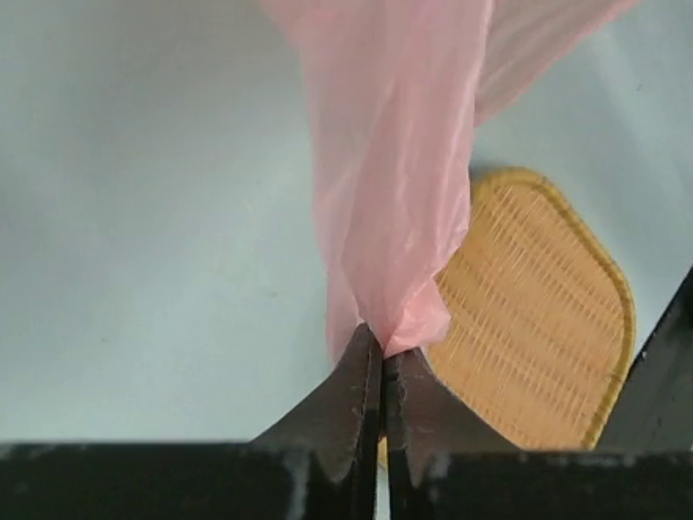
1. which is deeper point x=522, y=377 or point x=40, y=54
point x=522, y=377
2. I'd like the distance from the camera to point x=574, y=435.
roughly 0.406 meters
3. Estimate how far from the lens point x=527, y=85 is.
roughly 0.381 meters
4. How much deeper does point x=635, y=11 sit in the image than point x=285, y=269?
roughly 0.141 meters
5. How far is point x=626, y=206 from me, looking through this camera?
roughly 0.454 meters
